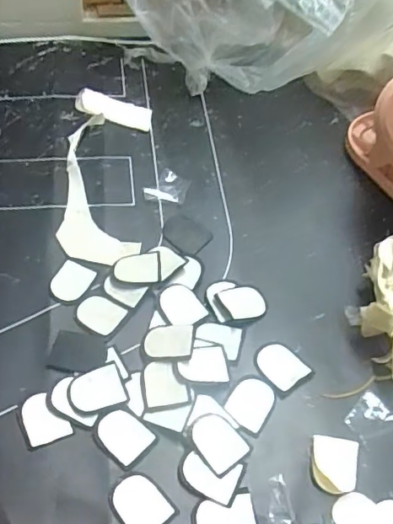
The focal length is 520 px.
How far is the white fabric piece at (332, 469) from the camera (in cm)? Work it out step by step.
Endpoints: (333, 437), (333, 495)
True size: about 3.2 cm
Size in pixels = 495 - 437 = 58 px
Distance = focal length * true size / size in pixels = 520 * 3.2 / 58 = 28.7 cm
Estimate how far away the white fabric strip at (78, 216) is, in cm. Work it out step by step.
Endpoints: (117, 99), (95, 264)
True size: about 13.2 cm
Size in pixels = sqrt((117 - 95)^2 + (264 - 99)^2) = 166 px
Distance = focal length * true size / size in pixels = 520 * 13.2 / 166 = 41.3 cm
